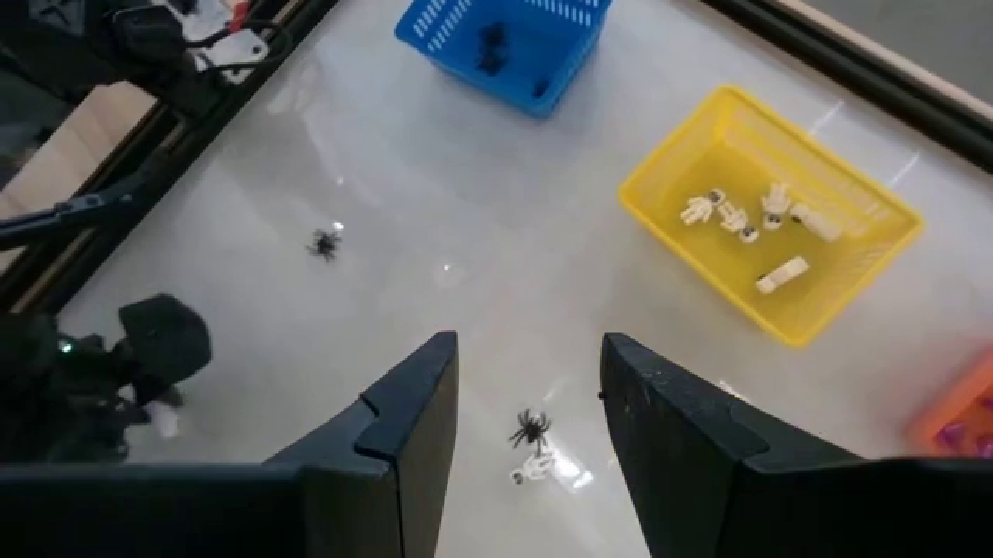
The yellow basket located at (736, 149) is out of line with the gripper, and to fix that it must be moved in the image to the left.
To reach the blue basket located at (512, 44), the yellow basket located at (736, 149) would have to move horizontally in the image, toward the left.
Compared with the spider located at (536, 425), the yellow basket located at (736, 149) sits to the right in the photo.
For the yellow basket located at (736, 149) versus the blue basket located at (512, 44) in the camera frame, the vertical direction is down.
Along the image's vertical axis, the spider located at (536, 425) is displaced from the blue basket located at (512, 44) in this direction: down.
